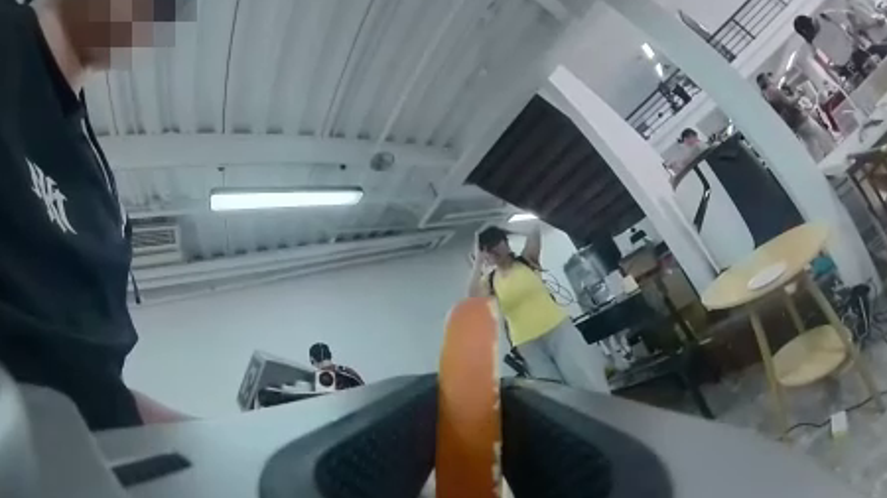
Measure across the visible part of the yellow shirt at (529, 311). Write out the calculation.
Physical span ≈ 35.0 cm
Edge pixels: (509, 270), (541, 335)
Span in the image = √((541 − 509)² + (335 − 270)²) = 72 px
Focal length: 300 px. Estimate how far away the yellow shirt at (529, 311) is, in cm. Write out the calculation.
Distance from the camera = focal length × physical span / span in the image = 300 × 35.0 / 72 = 145.8 cm
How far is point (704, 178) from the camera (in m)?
1.54
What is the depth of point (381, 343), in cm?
276.7
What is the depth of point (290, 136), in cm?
168.0
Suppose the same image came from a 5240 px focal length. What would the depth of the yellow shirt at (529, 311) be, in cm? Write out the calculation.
Distance from the camera = focal length × physical span / span in the image = 5240 × 35.0 / 72 = 2547.2 cm
